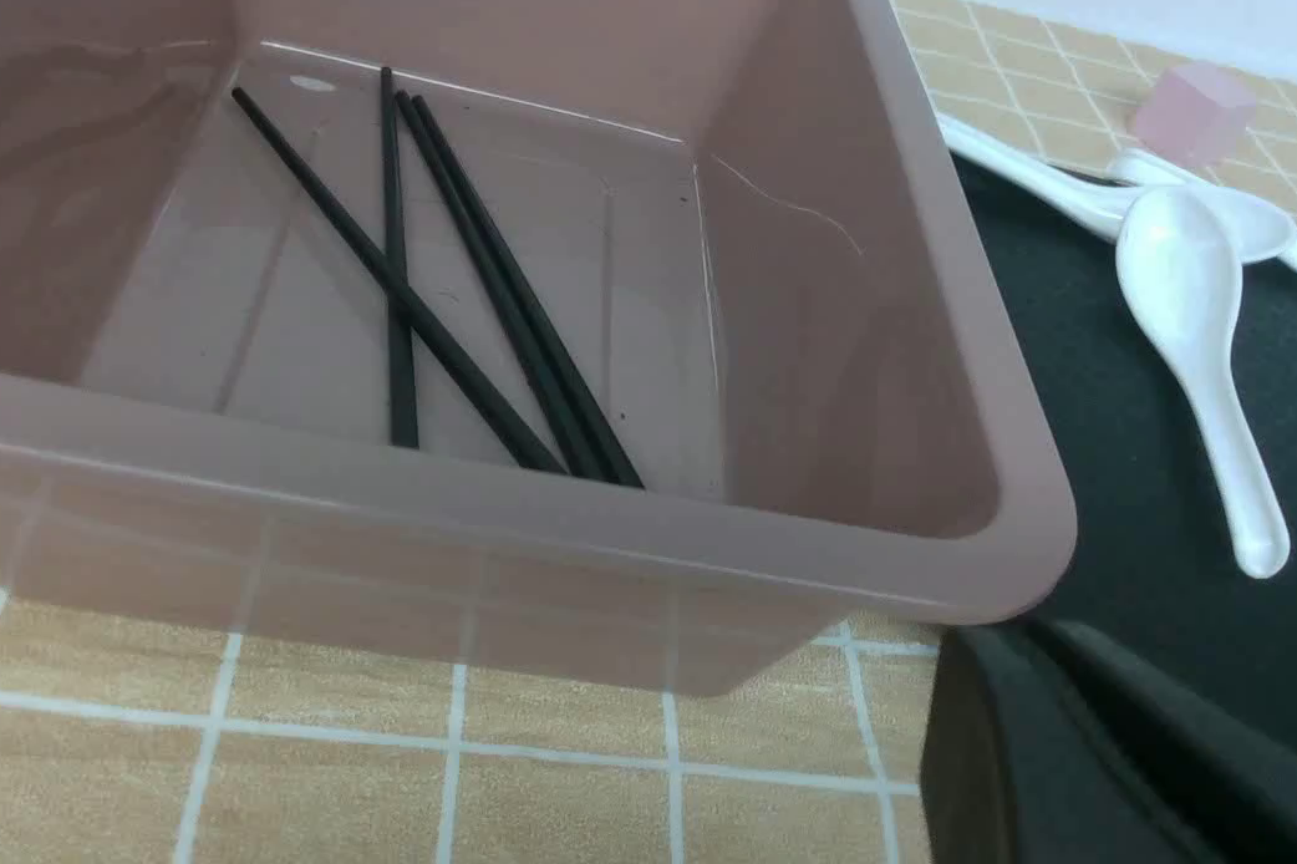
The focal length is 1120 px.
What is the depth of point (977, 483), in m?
0.21
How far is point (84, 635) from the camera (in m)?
0.23
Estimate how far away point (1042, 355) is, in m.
0.39
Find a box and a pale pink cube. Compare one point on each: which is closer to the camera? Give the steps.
Box: pixel (865, 278), depth: about 27.3 cm
Pale pink cube: pixel (1193, 110), depth: about 53.1 cm
Depths: 27.3 < 53.1
Closer: box
